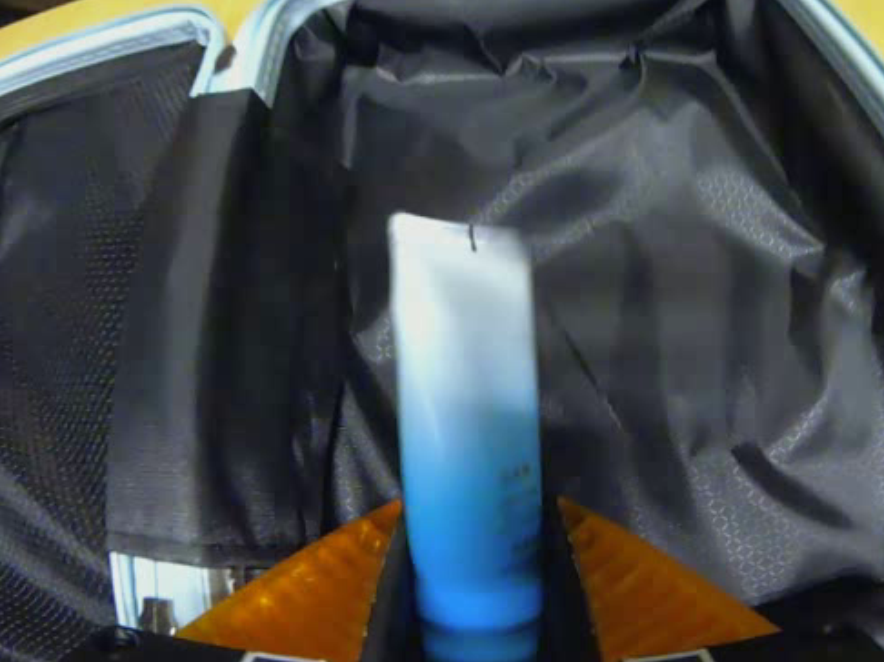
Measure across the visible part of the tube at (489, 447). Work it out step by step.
Real size ≈ 2.9 cm
Edges: (399, 452), (539, 445)
Size in pixels = sqrt((539 - 399)^2 + (452 - 445)^2) = 140 px
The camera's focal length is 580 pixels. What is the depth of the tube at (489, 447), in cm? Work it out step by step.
Distance = focal length * real size / size in pixels = 580 * 2.9 / 140 = 12.0 cm
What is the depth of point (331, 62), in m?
0.237
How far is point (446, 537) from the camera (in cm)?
11.0
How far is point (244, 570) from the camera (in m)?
0.110
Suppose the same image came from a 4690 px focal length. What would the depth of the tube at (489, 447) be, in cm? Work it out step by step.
Distance = focal length * real size / size in pixels = 4690 * 2.9 / 140 = 97.2 cm
